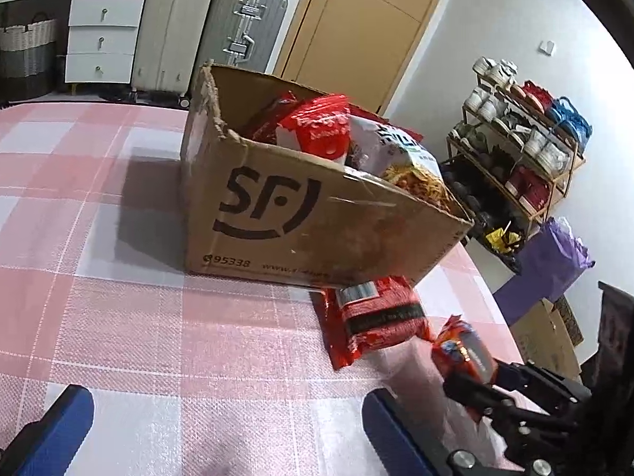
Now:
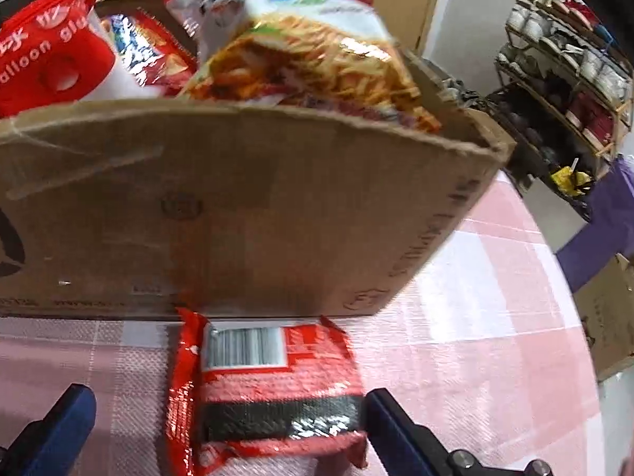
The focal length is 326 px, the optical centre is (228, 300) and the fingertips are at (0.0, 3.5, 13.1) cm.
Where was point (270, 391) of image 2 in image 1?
[374, 307]
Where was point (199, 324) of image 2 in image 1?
[329, 291]
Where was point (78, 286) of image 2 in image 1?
[294, 256]
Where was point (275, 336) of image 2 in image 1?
[370, 284]
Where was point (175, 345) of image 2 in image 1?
[320, 301]
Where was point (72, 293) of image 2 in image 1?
[284, 260]
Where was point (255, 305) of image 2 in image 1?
[356, 280]
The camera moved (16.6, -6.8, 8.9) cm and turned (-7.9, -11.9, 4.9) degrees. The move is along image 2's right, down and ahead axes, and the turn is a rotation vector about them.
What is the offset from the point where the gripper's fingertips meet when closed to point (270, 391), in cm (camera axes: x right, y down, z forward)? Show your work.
Match in image 1: (374, 307)
Lens distortion: too large to triangulate
Depth: about 12.4 cm
Right of the camera = (x - centre x) * depth / focal length = (270 - 228) * 12.4 / 326 = 1.6 cm
Down from the camera = (y - centre y) * depth / focal length = (391 - 300) * 12.4 / 326 = 3.5 cm
Offset = (right, down, depth) - fingertips = (1.6, 3.5, 12.4) - (0.0, 3.5, 13.1) = (1.6, 0.0, -0.7) cm
Between the fingers? yes
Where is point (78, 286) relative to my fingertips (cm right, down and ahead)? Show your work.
Match in image 1: (294, 256)
Lens distortion: small
Without the rotation = (294, 256) rotated by (7.9, 11.9, -4.9) degrees = (366, 195)
Disparity in x = 366 - 78 = 288 px
Pixels from centre = 366 - 228 = 138 px
Depth = (focal length * move right - pixels from centre * move ahead) / disparity = (326 * 16.6 - 138 * 8.9) / 288 = (5411.6 - 1228.2) / 288 = 4183.4 / 288 = 14.5 cm
Right of the camera: about -7.2 cm
Down from the camera: about -0.7 cm
Offset = (right, down, depth) - fingertips = (-7.2, -0.7, 14.5) - (0.0, 3.5, 13.1) = (-7.2, -4.2, 1.4) cm
Between the fingers? no
